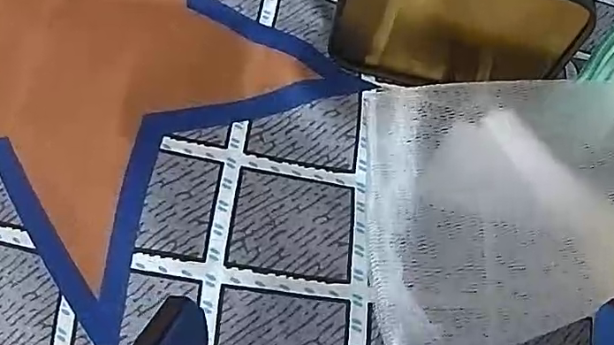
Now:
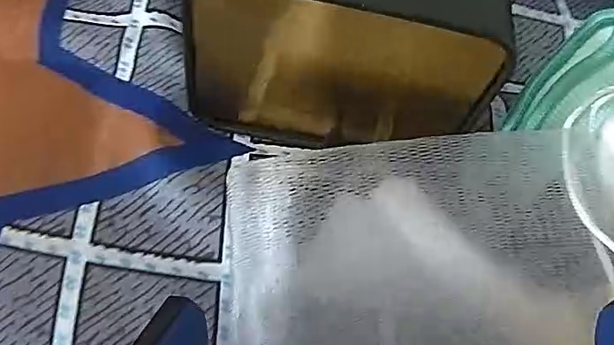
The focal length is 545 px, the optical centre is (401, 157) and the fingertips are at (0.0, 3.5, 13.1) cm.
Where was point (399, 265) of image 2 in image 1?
[503, 178]
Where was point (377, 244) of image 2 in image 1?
[486, 160]
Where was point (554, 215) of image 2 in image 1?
out of view
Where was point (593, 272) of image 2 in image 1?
out of view
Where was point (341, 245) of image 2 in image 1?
[457, 160]
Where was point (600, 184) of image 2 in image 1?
out of view
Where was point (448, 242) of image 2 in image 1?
[540, 161]
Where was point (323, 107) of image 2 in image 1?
[437, 55]
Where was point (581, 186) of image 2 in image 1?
out of view
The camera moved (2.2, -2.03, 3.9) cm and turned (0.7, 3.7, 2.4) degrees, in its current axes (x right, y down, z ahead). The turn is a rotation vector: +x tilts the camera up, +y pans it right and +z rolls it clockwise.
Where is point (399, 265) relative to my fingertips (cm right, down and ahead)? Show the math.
In image 1: (503, 178)
Lens distortion: small
Without the rotation = (503, 178) rotated by (-0.7, -3.7, -2.4) degrees = (468, 181)
Disparity in y = 181 − 265 = -84 px
Pixels from centre = 181 − 157 = 24 px
Depth = (focal length × move down − pixels from centre × move ahead) ÷ disparity = (545 × (-2.03) − 24 × 3.9) ÷ (-84) = (-1106.35 − 93.6) ÷ (-84) = -1199.95 ÷ (-84) = 14.3 cm
Right of the camera = (x − centre x) × depth ÷ focal length = (399 − 401) × 14.3 ÷ 545 = -0.1 cm
Down from the camera = (y − centre y) × depth ÷ focal length = (265 − 157) × 14.3 ÷ 545 = 2.8 cm
Offset = (right, down, depth) − fingertips = (-0.1, 2.8, 14.3) − (0.0, 3.5, 13.1) = (-0.1, -0.7, 1.2) cm
Would the fingertips close on that exact spot? maybe
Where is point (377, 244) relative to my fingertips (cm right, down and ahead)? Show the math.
In image 1: (486, 160)
Lens distortion: small
Without the rotation = (486, 160) rotated by (-0.7, -3.7, -2.4) degrees = (450, 164)
Disparity in y = 164 − 244 = -80 px
Pixels from centre = 164 − 157 = 7 px
Depth = (focal length × move down − pixels from centre × move ahead) ÷ disparity = (545 × (-2.03) − 7 × 3.9) ÷ (-80) = (-1106.35 − 27.3) ÷ (-80) = -1133.65 ÷ (-80) = 14.2 cm
Right of the camera = (x − centre x) × depth ÷ focal length = (377 − 401) × 14.2 ÷ 545 = -0.6 cm
Down from the camera = (y − centre y) × depth ÷ focal length = (244 − 157) × 14.2 ÷ 545 = 2.3 cm
Offset = (right, down, depth) − fingertips = (-0.6, 2.3, 14.2) − (0.0, 3.5, 13.1) = (-0.6, -1.2, 1.1) cm
Would the fingertips close on that exact spot? maybe
